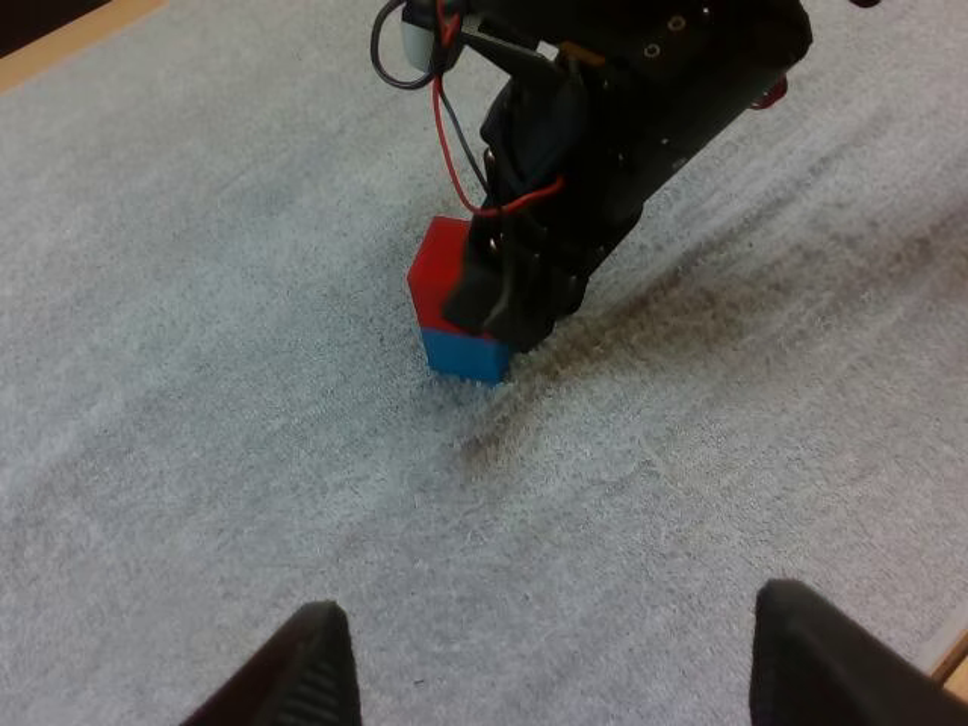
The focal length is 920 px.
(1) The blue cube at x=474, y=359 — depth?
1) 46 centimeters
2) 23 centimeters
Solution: 1
